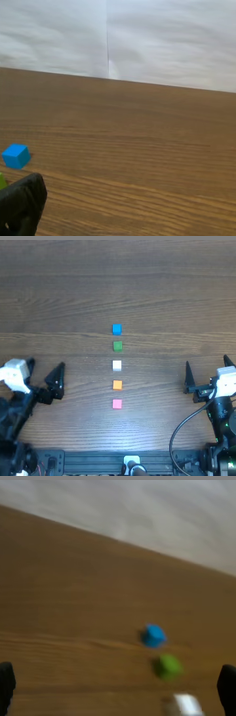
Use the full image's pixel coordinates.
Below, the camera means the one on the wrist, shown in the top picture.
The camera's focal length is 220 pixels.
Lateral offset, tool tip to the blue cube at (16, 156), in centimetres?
left 20.0 centimetres
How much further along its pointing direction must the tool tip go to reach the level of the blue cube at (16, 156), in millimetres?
about 180 millimetres
